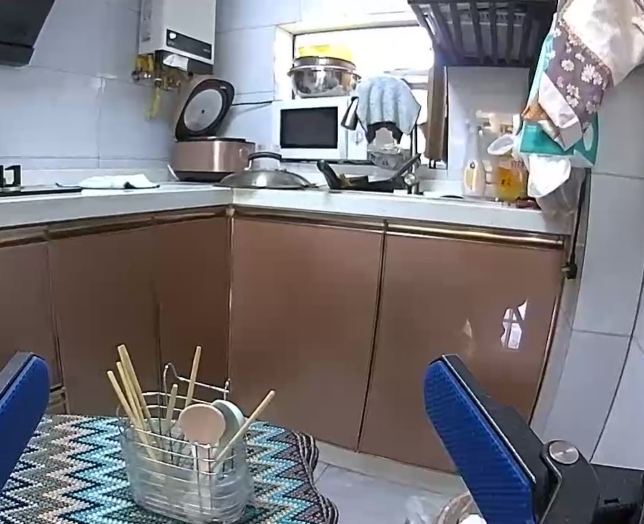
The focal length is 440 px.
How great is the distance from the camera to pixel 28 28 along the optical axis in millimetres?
910

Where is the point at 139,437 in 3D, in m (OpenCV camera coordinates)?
(-0.193, 0.199, 0.433)

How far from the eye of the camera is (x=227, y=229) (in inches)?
48.51

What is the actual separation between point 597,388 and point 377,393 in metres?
0.581

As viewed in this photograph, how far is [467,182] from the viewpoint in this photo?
4.661 feet

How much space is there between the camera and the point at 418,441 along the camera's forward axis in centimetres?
111.8

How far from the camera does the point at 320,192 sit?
1.117m

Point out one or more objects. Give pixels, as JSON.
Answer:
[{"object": "wire caddy", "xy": [188, 479]}]

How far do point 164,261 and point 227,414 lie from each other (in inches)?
25.85

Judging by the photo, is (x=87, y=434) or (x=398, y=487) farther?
(x=398, y=487)

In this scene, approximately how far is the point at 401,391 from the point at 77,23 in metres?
1.550

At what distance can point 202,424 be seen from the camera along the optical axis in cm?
43.3

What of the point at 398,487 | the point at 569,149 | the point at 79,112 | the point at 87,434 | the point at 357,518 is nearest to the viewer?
the point at 87,434

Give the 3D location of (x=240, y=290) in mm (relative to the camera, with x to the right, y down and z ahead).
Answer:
(-233, 83, 1261)

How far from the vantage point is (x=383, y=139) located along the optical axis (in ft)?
4.597

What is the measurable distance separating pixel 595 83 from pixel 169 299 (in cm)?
102.4

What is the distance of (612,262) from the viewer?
70.6cm

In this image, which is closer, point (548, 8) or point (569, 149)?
point (569, 149)
